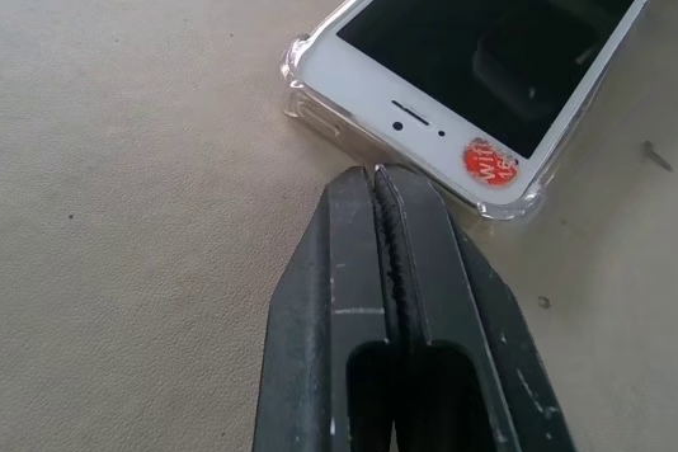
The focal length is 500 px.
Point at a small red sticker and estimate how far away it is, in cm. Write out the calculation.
Location: (488, 163)
Endpoints: (465, 150), (513, 181)
Size in the image = sqrt((513 - 465)^2 + (181 - 150)^2) = 57 px
Physical size: about 1.1 cm
Depth = focal length * physical size / size in the image = 500 * 1.1 / 57 = 9.6 cm
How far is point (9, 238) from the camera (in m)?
0.09
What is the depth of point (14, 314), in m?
0.08
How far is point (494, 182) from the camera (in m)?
0.10
